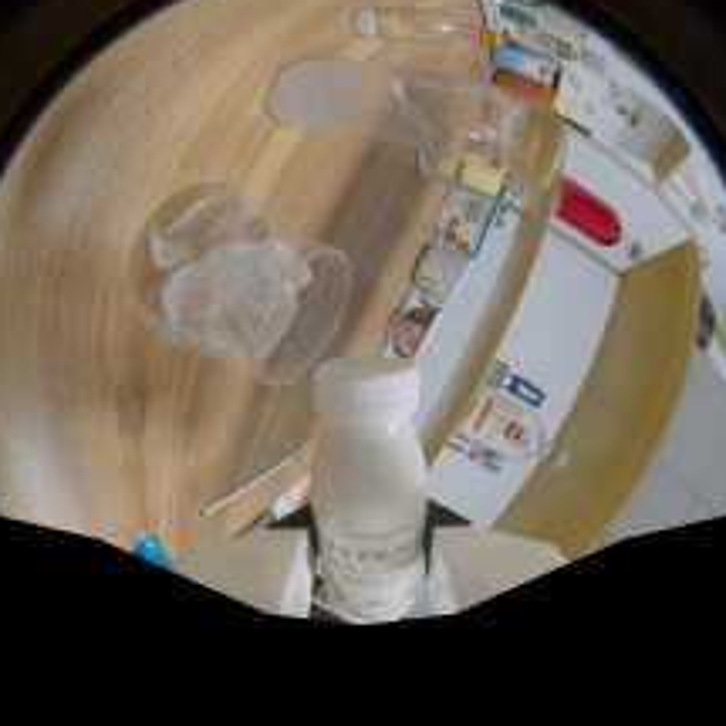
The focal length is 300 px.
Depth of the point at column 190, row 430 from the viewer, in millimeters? 193 millimeters
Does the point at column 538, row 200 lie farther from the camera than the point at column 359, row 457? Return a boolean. True
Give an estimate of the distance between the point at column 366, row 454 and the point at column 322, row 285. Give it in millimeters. 84 millimeters
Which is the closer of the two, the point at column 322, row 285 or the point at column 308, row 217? The point at column 322, row 285
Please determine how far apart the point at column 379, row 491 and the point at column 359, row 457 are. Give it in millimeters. 14 millimeters
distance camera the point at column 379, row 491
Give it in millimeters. 91 millimeters
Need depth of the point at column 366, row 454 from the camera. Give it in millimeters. 92 millimeters
